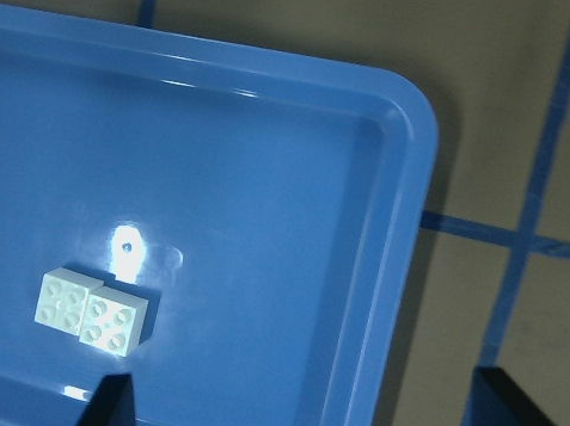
Am I right that the white block seen at (66, 289) is wider than 0.5 in?
A. No
B. Yes
=> B
What's the camera depth reading for the white block seen at (66, 289)?
A. 6.7 in
B. 13.2 in
C. 3.4 in
=> B
